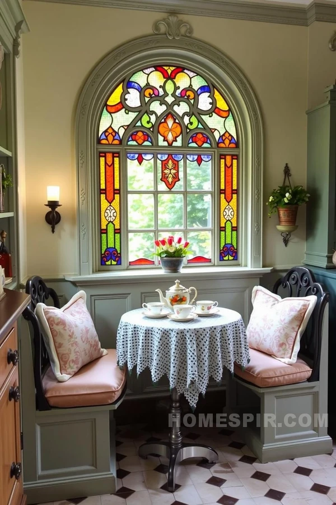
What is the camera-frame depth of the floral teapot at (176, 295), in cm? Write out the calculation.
Edge pixels: (161, 302), (193, 287)
Physical span parallel to the image plane ≈ 22.7 cm
Apparent span = √((193 - 161)² + (302 - 287)²) = 35 px
Focal length ≈ 460 px
Distance = focal length · physical span / apparent span = 460 · 22.7 / 35 = 298.3 cm
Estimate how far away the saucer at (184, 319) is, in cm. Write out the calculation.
Edge pixels: (167, 317), (197, 316)
Physical span parallel to the image plane ≈ 17.3 cm
Apparent span = √((197 - 167)² + (317 - 316)²) = 30 px
Distance = focal length · physical span / apparent span = 460 · 17.3 / 30 = 265.3 cm
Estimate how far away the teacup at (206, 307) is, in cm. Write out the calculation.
Edge pixels: (195, 305), (217, 305)
Physical span parallel to the image plane ≈ 13.6 cm
Apparent span = 217 - 195 = 22 px
Distance = focal length · physical span / apparent span = 460 · 13.6 / 22 = 284.4 cm
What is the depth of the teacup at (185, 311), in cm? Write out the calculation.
Edge pixels: (173, 308), (194, 308)
Physical span parallel to the image plane ≈ 12.3 cm
Apparent span = 194 - 173 = 21 px
Distance = focal length · physical span / apparent span = 460 · 12.3 / 21 = 269.4 cm
